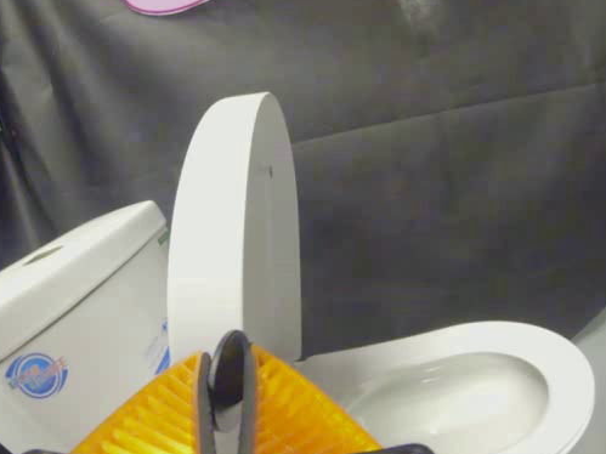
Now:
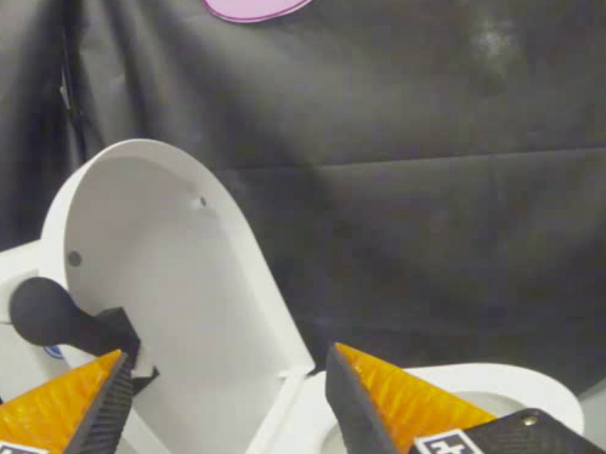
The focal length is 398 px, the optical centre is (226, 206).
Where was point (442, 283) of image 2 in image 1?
[411, 248]
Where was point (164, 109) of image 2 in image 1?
[97, 115]
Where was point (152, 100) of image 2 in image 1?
[83, 107]
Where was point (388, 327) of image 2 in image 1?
[361, 299]
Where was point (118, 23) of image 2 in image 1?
[35, 33]
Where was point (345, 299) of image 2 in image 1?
[316, 278]
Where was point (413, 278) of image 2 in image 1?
[380, 247]
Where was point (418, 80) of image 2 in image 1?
[350, 50]
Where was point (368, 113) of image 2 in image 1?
[305, 89]
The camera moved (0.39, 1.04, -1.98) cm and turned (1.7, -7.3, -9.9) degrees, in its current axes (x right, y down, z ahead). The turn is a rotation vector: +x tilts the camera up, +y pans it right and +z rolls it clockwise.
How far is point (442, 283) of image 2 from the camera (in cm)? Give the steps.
In image 1: (411, 248)
Lens distortion: too large to triangulate
Depth ~ 68.0 cm
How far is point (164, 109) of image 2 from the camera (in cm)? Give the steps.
In image 1: (97, 115)
Lens distortion: too large to triangulate
Depth ~ 84.9 cm
